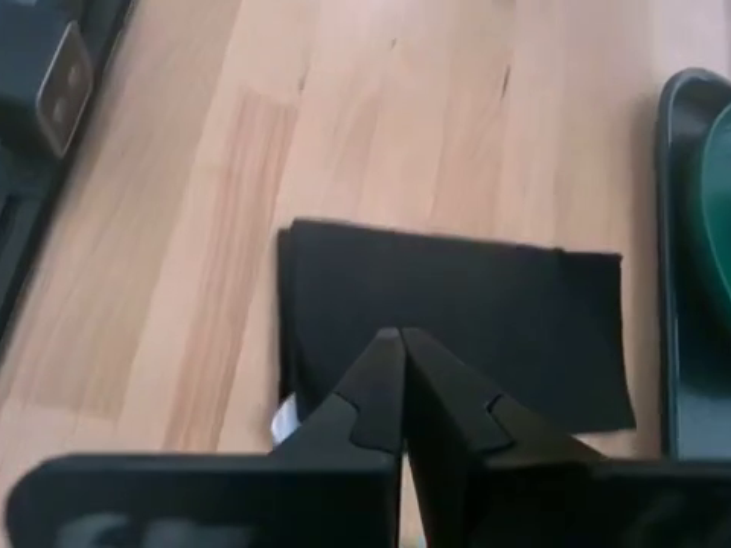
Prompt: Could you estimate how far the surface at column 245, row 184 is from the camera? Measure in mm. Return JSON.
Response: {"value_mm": 257}

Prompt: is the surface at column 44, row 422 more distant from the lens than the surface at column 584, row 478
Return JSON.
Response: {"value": true}

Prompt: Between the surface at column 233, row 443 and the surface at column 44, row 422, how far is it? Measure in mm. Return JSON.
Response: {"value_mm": 81}

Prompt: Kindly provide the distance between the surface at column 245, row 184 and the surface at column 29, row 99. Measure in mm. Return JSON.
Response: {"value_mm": 104}

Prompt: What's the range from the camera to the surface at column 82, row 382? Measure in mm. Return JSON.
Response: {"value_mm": 208}

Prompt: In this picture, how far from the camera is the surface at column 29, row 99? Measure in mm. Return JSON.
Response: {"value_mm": 173}

